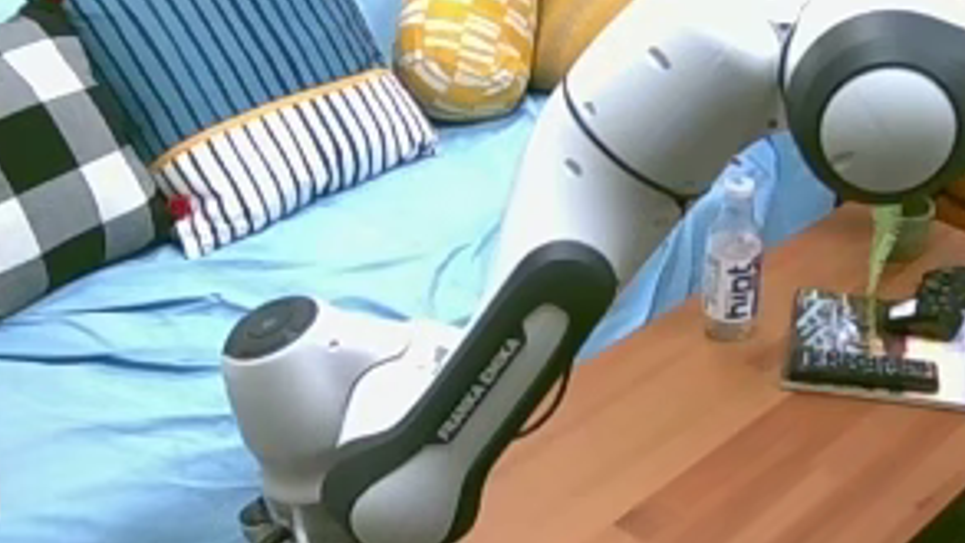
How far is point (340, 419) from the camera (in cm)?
89.8
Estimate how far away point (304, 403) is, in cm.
87.3
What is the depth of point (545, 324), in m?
0.775
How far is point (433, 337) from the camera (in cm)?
90.1
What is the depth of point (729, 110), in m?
0.750
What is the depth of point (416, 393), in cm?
85.2
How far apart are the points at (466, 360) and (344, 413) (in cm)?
15.7
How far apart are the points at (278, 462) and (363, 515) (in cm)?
11.3
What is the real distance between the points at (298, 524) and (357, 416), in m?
0.127
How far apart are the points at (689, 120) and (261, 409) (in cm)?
35.1
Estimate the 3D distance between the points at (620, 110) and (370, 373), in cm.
26.6
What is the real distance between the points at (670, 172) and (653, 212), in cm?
2.8
